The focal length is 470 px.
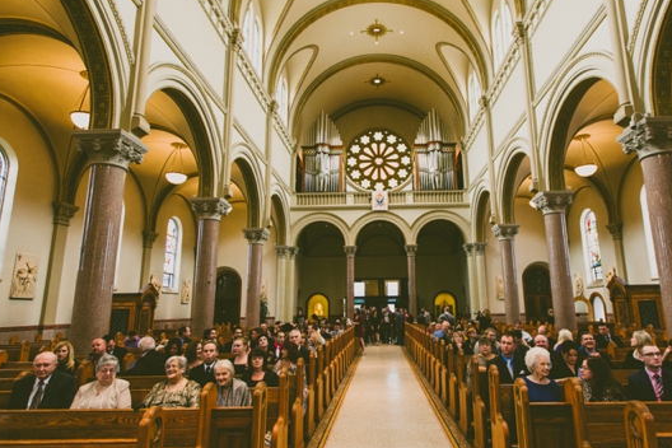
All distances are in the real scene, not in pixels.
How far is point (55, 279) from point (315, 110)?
12.5 meters

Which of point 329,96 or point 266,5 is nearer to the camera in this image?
point 266,5

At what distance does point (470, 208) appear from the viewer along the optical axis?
1840cm

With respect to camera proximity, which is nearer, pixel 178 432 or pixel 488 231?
pixel 178 432

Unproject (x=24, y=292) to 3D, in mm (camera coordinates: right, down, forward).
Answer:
(-7212, 1593, 11588)

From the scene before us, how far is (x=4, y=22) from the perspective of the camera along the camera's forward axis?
28.1ft

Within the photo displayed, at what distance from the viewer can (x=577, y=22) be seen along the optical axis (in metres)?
8.01

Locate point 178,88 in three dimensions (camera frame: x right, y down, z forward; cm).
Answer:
(-282, -246, 876)

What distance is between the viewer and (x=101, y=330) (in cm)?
647

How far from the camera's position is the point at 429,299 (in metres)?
22.7

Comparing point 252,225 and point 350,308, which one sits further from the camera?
point 350,308

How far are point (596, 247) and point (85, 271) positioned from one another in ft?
54.0

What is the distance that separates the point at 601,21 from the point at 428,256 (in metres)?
16.7

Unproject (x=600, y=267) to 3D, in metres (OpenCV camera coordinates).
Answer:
(9.65, 1.60, 16.23)

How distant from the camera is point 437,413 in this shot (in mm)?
6237

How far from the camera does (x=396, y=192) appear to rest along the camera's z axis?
1968 centimetres

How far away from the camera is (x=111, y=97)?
679 centimetres

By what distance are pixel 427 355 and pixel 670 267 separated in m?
4.69

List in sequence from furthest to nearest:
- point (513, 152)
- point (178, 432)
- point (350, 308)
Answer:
point (350, 308)
point (513, 152)
point (178, 432)

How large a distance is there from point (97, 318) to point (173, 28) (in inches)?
204

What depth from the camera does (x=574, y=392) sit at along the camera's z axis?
285 cm

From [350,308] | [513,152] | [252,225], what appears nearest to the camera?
[513,152]

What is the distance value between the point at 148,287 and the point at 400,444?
10.7m
